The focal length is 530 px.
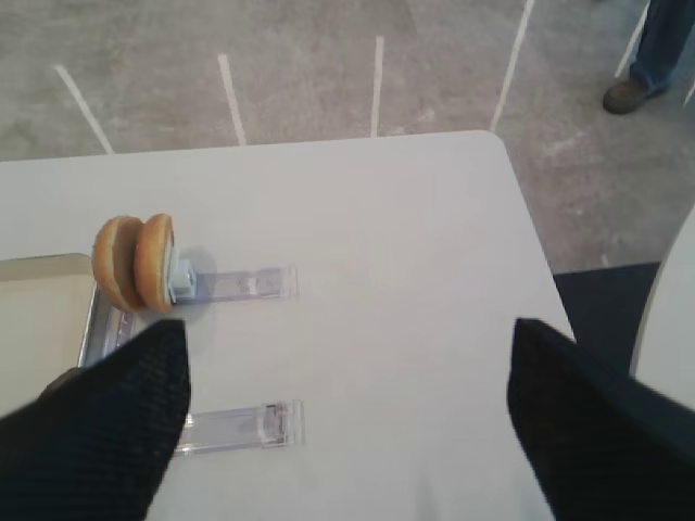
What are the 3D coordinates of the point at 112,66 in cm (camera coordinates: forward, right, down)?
(214.7, -95.6, -71.2)

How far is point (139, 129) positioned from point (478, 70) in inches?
52.00

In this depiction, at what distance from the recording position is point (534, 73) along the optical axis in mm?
2114

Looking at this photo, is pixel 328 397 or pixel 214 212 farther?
pixel 214 212

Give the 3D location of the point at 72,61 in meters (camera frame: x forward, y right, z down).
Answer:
(2.172, -1.130, -0.742)

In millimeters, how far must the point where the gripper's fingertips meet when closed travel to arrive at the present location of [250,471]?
390

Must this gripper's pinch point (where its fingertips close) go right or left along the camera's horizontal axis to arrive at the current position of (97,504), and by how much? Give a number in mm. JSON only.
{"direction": "left", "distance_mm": 38}

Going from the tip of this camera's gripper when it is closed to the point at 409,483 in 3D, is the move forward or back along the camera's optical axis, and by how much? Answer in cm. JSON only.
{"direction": "forward", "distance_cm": 33.5}

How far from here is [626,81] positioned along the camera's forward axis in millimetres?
1968

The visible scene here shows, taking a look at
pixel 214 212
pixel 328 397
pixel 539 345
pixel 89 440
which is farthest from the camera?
pixel 214 212

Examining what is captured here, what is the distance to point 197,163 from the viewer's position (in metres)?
0.667

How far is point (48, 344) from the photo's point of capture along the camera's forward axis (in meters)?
0.529

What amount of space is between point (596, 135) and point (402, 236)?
1.592 m

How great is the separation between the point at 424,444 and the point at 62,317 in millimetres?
382

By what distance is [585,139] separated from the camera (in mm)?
1899

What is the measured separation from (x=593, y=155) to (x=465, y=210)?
4.722 ft

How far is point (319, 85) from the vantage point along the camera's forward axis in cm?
208.1

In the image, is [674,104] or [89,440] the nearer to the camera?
[89,440]

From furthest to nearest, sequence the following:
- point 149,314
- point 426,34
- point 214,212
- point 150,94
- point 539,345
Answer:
point 426,34
point 150,94
point 214,212
point 149,314
point 539,345

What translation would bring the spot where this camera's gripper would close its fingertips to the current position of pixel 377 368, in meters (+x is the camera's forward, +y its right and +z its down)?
(0.393, 0.026, 0.096)

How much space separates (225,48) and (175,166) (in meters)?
1.741

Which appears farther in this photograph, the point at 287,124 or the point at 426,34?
the point at 426,34

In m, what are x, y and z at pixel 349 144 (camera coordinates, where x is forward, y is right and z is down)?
(0.689, -0.002, -0.129)

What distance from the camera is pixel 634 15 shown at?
233.3cm

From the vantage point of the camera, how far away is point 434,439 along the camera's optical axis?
47.9 cm

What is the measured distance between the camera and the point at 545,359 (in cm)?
10.2

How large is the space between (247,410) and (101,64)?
209.1cm
